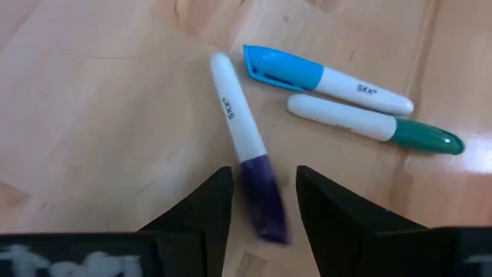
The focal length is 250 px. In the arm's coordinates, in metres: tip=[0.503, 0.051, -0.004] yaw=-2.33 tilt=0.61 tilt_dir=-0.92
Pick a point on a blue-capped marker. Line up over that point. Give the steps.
Blue-capped marker: at (279, 68)
Going straight down, the gripper lands at: (268, 179)
Offset right in the image ≈ 0.005 m
Offset up in the image ≈ 0.049 m
Image right, in the arm's axes = (cos(yaw), sin(yaw)) = (cos(-2.33), sin(-2.33)) = (-0.688, -0.725)
Image up, in the arm's axes = (-sin(yaw), cos(yaw)) = (0.725, -0.688)
Move = offset right · image right + offset up · image up = 0.005 · (-0.688, -0.725) + 0.049 · (0.725, -0.688) = (0.032, -0.037) m
New position = tip + move = (0.503, 0.051) + (0.032, -0.037) = (0.535, 0.014) m
Distance to move = √(0.032² + (-0.037)²) = 0.049 m
Already lined up (within 0.02 m)? 0.049 ≥ 0.02, so no
